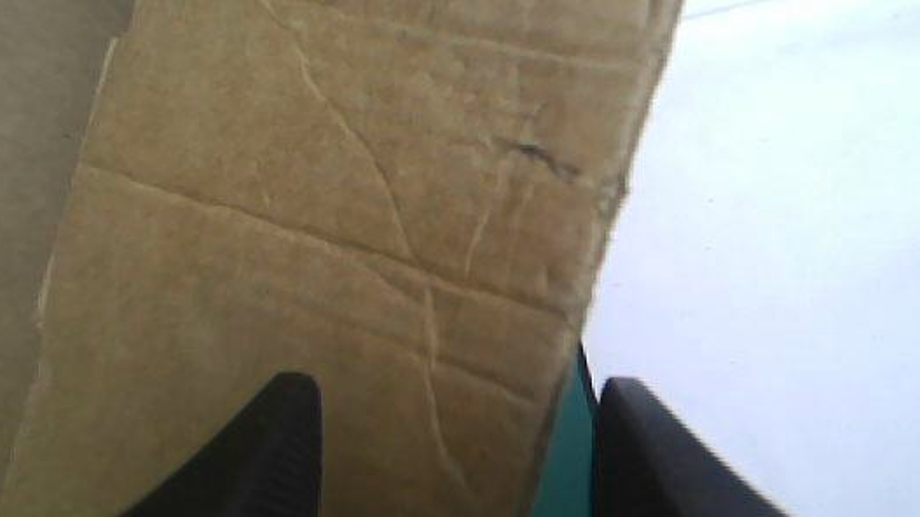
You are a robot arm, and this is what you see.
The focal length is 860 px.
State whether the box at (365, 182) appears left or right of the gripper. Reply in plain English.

Measured against the claw, the box at (365, 182) lies left.

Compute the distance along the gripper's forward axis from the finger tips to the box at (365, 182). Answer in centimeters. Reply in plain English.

For the fingertips to be even with the box at (365, 182), the arm must advance 1.9 cm.

